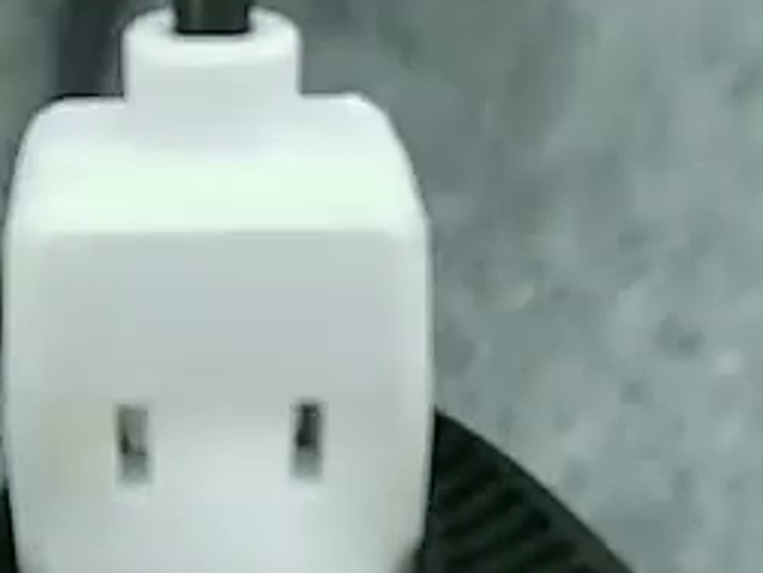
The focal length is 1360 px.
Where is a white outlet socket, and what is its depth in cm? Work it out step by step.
Location: (221, 300)
Edges: (4, 381), (432, 381)
Span in the image = 432 - 4 = 428 px
Real span: about 3.1 cm
Distance from the camera = focal length * real span / span in the image = 1360 * 3.1 / 428 = 9.9 cm
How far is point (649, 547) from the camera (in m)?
0.160
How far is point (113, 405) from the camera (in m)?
0.099
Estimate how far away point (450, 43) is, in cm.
14.8
